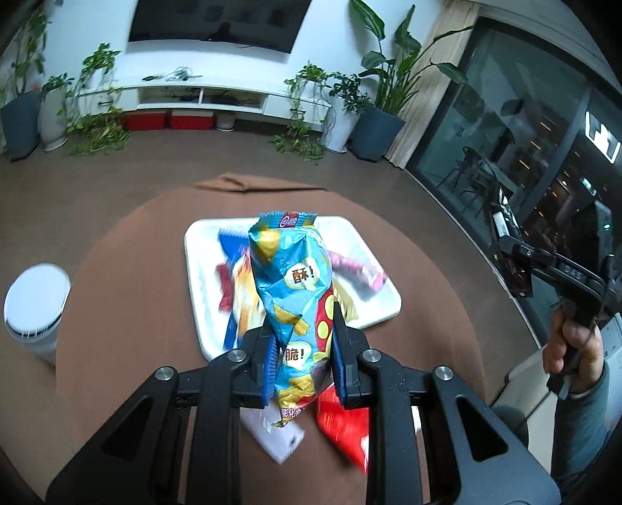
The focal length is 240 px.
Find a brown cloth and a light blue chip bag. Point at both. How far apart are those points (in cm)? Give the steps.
Brown cloth: at (128, 319), depth ~ 23.4 cm
Light blue chip bag: at (290, 262), depth ~ 9.2 cm
Difference across the image ~ 23.1 cm
Depth difference = 23.4 - 9.2 = 14.2 cm
Straight-line distance = sqrt(difference across the image**2 + depth difference**2) = sqrt(23.1**2 + 14.2**2) = 27.1 cm
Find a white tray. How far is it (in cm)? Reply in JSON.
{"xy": [204, 251], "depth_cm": 33.3}
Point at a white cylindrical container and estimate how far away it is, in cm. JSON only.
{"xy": [340, 121], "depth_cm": 213.7}
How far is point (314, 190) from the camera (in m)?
0.59
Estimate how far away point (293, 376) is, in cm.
8.6
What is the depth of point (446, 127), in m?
2.38
